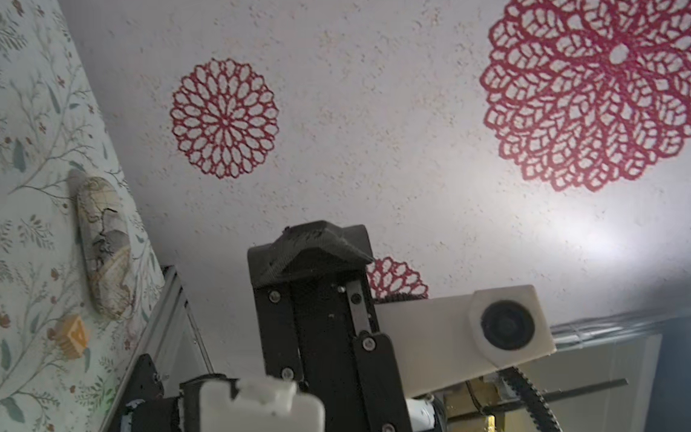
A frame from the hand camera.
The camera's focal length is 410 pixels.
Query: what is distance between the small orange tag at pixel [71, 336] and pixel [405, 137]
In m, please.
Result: 0.537 m
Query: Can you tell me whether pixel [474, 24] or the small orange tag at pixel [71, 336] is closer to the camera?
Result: The small orange tag at pixel [71, 336]
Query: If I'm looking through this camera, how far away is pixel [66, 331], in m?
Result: 0.336 m
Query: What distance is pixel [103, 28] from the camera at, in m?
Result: 0.548 m
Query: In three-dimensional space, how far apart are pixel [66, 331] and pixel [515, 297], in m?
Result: 0.371 m
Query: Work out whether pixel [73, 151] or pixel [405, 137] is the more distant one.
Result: Pixel [405, 137]
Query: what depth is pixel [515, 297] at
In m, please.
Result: 0.221 m
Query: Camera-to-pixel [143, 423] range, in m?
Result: 0.398 m
